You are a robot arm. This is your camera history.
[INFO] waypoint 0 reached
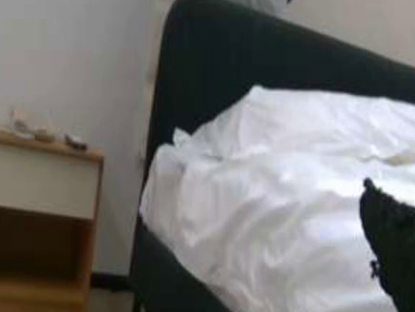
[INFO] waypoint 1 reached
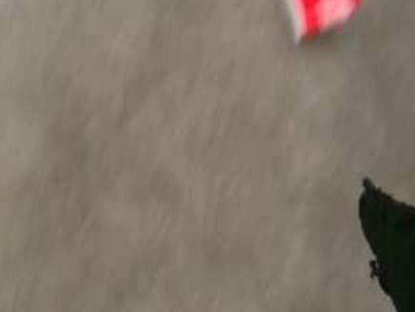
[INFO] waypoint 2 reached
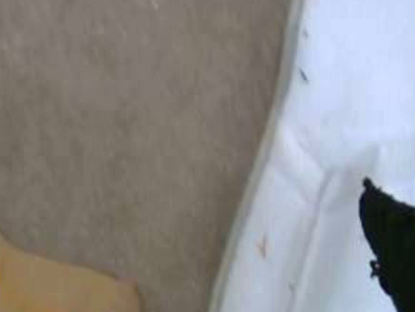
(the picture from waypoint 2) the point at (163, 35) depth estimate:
0.3m
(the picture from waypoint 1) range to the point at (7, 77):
0.4m
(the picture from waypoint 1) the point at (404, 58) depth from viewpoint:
0.7m
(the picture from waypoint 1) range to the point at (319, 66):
0.6m
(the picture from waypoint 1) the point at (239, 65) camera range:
0.5m
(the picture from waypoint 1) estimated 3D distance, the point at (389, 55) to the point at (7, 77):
0.5m
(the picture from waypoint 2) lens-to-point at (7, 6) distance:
0.3m
